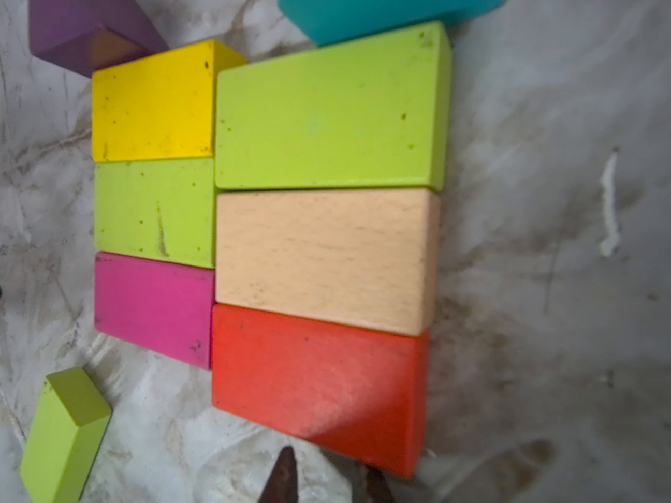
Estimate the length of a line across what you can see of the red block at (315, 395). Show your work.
Actual size ≈ 2.8 cm
Edge pixels: (310, 441), (325, 322)
Size in pixels = √((325 − 310)² + (441 − 322)²) = 120 px
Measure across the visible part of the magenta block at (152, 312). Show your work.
Actual size ≈ 2.8 cm
Edge pixels: (147, 348), (161, 262)
Size in pixels = √((161 − 147)² + (348 − 262)²) = 87 px
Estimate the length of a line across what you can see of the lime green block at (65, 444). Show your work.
Actual size ≈ 3.3 cm
Edge pixels: (29, 434), (96, 454)
Size in pixels = √((96 − 29)² + (454 − 434)²) = 70 px
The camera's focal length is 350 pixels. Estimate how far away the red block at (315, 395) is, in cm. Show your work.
Depth = focal length × actual size / size in pixels = 350 × 2.8 / 120 = 8.2 cm
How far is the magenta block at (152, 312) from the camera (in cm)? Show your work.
Depth = focal length × actual size / size in pixels = 350 × 2.8 / 87 = 11.3 cm
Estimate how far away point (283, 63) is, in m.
0.085
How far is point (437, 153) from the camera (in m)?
0.074
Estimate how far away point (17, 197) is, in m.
0.186
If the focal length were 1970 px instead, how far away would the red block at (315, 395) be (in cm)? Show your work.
Depth = focal length × actual size / size in pixels = 1970 × 2.8 / 120 = 46.0 cm
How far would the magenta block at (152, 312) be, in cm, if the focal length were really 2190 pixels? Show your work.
Depth = focal length × actual size / size in pixels = 2190 × 2.8 / 87 = 70.5 cm
